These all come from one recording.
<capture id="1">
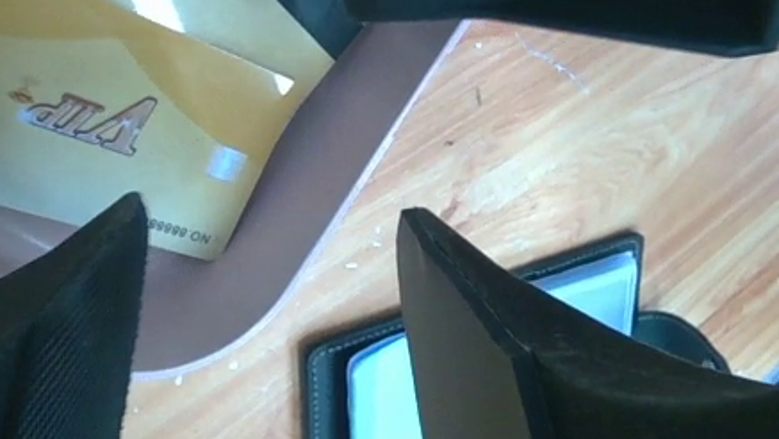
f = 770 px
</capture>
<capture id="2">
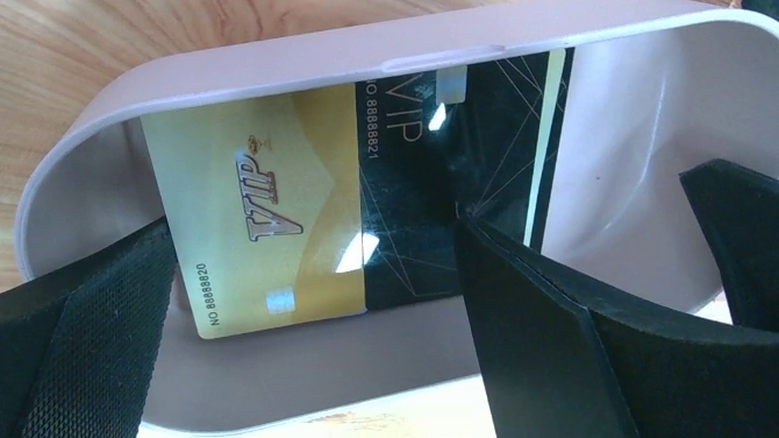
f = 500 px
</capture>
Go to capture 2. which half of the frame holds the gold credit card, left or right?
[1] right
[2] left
2
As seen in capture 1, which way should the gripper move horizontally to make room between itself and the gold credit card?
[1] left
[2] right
2
